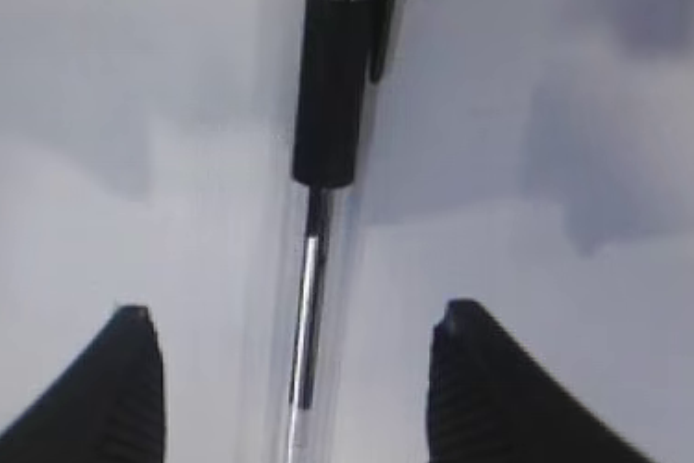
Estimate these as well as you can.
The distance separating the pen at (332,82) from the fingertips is 3.8 cm.
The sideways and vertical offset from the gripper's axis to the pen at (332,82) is 0.7 cm right and 2.5 cm up.
